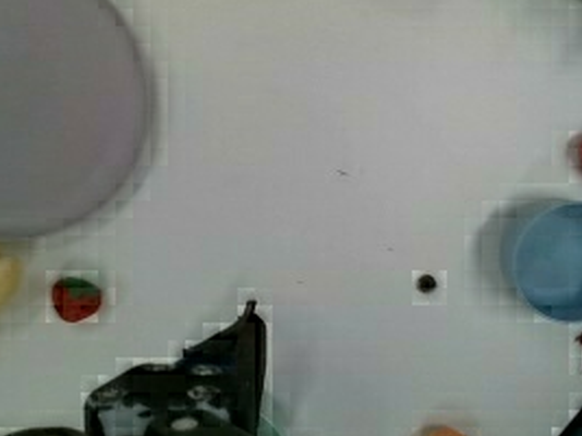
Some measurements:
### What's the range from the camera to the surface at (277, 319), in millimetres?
573 mm

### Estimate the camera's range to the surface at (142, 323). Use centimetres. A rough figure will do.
56 cm

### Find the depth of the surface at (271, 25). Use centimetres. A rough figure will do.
55 cm

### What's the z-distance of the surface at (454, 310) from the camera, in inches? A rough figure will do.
23 in

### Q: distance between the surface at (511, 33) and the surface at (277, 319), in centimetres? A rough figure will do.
31 cm

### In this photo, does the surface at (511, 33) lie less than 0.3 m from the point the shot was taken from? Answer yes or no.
no

